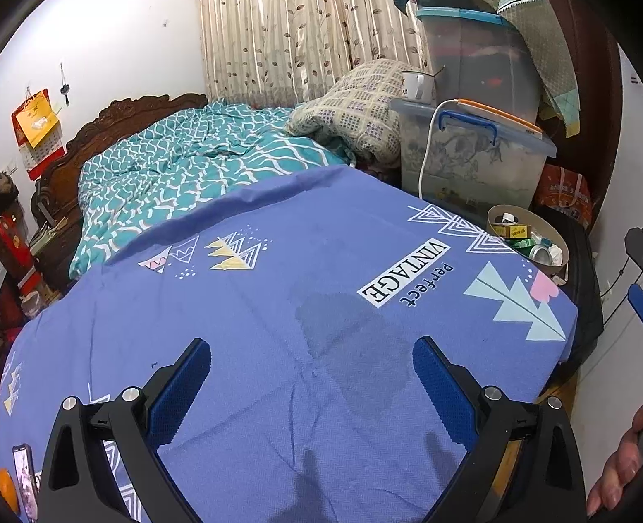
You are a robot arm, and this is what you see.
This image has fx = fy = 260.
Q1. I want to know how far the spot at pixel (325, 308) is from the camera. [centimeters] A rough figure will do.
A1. 30 centimeters

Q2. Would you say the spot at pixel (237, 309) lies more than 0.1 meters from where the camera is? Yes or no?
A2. Yes

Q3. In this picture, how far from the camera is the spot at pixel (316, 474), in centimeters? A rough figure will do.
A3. 15 centimeters

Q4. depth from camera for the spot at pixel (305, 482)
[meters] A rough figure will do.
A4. 0.15 meters

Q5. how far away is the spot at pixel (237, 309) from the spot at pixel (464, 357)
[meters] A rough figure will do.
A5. 0.27 meters

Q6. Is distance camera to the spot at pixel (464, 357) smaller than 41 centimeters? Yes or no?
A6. Yes

